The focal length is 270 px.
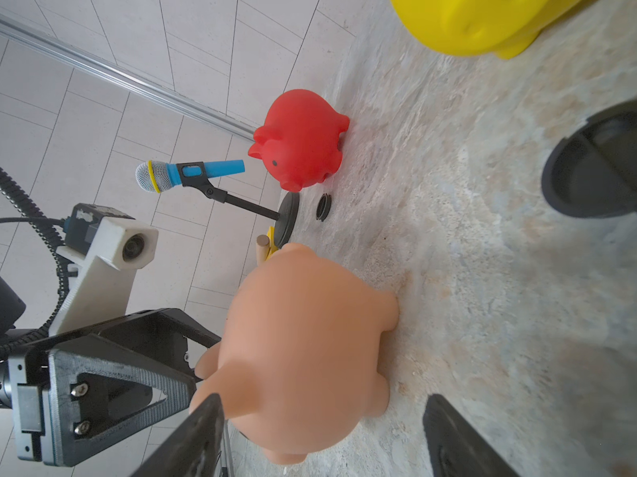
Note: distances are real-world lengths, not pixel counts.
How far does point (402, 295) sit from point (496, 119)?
10.9cm

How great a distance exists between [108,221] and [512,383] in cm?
24.5

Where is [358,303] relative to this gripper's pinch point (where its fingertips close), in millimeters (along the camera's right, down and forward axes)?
(21, -19, 64)

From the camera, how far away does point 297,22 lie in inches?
19.45

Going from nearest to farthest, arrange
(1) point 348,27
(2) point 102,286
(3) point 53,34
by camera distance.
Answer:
(2) point 102,286 → (1) point 348,27 → (3) point 53,34

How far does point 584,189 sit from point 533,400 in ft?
0.243

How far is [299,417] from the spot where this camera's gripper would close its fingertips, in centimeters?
5.5

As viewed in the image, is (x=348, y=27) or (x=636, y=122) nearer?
(x=636, y=122)

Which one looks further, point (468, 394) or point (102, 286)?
point (102, 286)

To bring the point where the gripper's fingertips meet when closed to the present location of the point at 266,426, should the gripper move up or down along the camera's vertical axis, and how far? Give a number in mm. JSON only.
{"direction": "down", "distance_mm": 35}

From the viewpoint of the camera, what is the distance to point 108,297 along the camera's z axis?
0.204 m

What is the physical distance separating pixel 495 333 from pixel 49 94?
39.92 inches

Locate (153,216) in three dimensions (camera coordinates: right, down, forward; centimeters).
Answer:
(-44.6, -5.5, 73.9)

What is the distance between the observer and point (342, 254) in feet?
0.935

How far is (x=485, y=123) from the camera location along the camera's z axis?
6.05 inches

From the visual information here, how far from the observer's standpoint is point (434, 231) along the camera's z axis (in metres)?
0.168

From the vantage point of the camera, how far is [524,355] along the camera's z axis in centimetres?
10.2

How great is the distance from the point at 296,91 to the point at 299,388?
33.1 cm

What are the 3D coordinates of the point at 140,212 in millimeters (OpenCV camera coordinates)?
(-475, -64, 730)

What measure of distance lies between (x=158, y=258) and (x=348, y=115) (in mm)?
622

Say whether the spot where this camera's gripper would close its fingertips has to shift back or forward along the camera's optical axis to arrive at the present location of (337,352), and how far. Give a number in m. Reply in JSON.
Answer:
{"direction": "forward", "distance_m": 0.051}

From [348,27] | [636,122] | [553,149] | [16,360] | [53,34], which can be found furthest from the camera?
[53,34]

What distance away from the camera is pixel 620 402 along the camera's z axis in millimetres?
76

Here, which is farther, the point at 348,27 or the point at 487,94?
the point at 348,27

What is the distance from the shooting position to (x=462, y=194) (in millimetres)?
155

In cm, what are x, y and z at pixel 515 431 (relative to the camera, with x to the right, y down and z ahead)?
(7.5, 6.9, 9.8)

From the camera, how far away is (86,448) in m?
0.157
